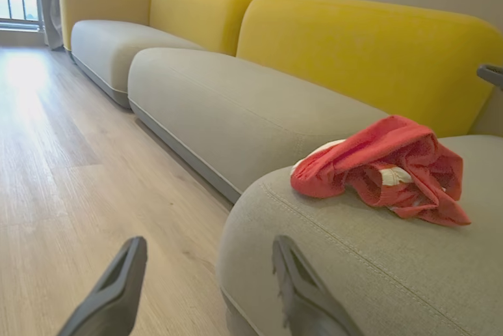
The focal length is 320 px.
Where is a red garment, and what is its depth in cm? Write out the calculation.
Location: (398, 143)
Opposite edges: (379, 206), (400, 116)
Size in the image = √((400 − 379)² + (206 − 116)²) = 92 px
Actual size ≈ 12.0 cm
Distance from the camera = focal length × actual size ÷ size in the image = 320 × 12.0 ÷ 92 = 41.7 cm
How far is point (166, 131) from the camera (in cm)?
128.7
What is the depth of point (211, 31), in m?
1.874
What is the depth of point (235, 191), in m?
0.975
